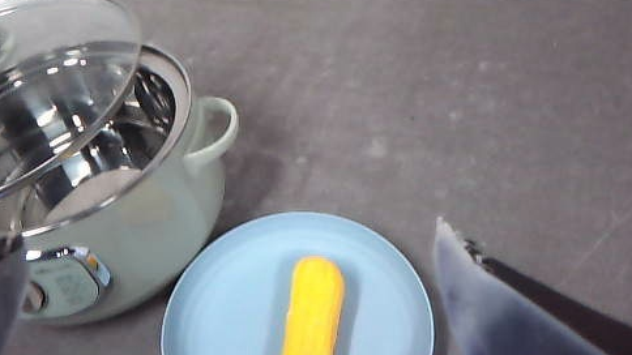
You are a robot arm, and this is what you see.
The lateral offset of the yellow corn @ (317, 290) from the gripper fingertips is 6.0cm to the right.
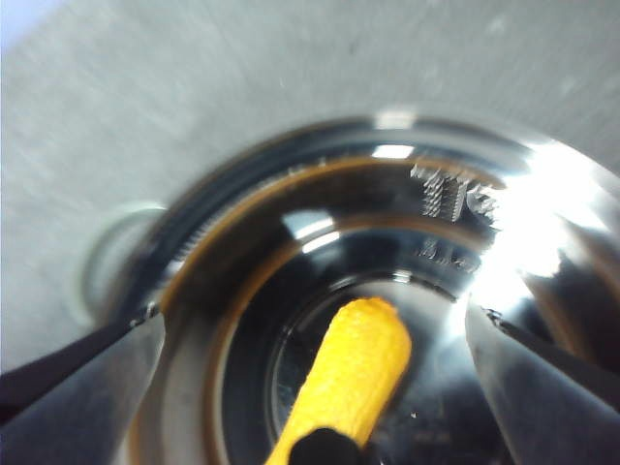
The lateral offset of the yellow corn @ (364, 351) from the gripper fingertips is 2.2cm to the right.
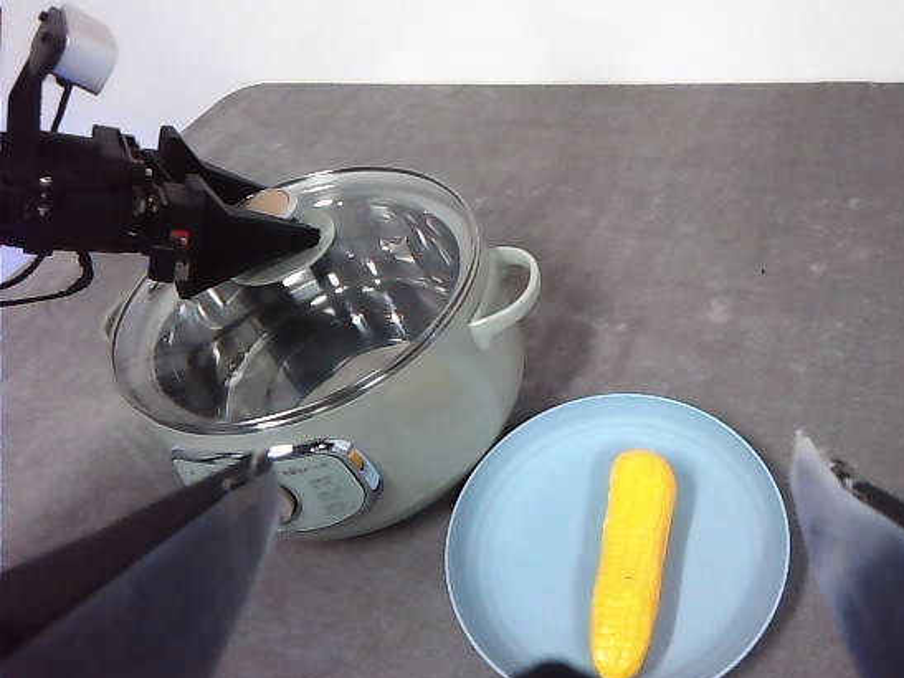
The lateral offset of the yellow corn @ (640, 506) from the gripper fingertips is 5.6cm to the right.
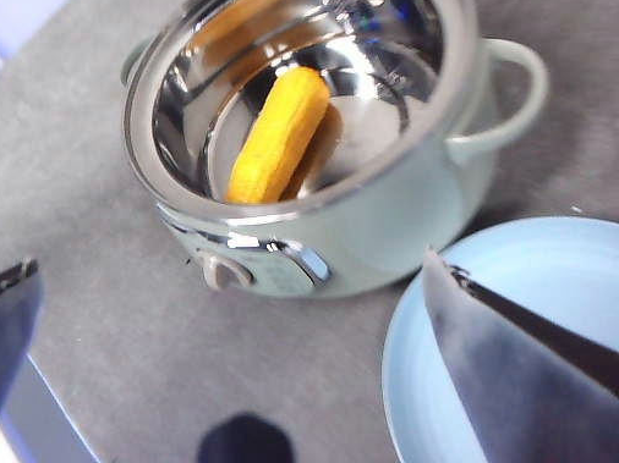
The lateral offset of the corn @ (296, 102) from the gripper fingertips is 4.3cm to the right.
